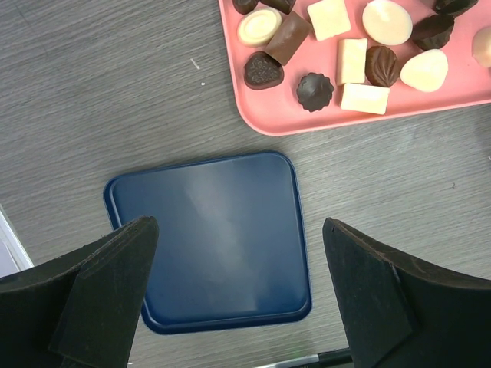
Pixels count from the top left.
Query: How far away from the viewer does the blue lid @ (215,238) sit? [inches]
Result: 12.0
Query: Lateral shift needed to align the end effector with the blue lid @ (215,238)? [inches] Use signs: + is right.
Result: -1.1
